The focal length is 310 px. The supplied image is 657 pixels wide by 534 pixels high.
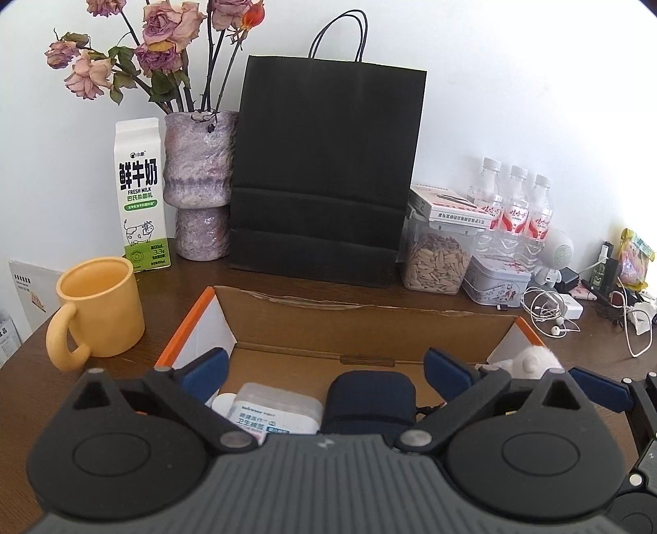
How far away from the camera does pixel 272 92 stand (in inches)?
14.41

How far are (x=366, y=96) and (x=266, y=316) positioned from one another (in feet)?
1.010

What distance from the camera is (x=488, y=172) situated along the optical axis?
1.523 feet

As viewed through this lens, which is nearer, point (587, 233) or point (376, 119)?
point (376, 119)

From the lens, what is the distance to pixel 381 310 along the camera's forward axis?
0.287 metres

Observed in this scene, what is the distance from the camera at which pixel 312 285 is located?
45.8 centimetres

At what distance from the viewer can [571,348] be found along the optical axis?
13.97 inches

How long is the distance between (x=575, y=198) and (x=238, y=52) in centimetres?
73.0

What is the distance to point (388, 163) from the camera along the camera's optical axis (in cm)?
39.2

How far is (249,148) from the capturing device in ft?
1.307

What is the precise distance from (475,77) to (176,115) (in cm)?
49.6

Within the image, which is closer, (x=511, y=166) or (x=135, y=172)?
(x=135, y=172)

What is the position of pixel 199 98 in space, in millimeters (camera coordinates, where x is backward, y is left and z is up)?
(-390, 198, 273)

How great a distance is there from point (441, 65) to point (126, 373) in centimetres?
62.8

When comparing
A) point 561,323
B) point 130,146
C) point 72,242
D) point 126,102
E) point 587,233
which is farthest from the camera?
point 72,242

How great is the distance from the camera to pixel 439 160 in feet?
1.597

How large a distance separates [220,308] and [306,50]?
0.435 m

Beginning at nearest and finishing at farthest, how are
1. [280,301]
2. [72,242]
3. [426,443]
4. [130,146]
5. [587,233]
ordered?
[426,443], [280,301], [130,146], [587,233], [72,242]

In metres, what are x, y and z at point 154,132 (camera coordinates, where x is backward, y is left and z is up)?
(-0.360, 0.252, 0.206)

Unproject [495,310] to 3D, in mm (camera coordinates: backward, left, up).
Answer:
(-441, -271, -58)

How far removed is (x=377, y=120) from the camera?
1.213ft

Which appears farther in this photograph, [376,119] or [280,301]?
[376,119]

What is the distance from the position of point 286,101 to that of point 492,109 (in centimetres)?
36.6
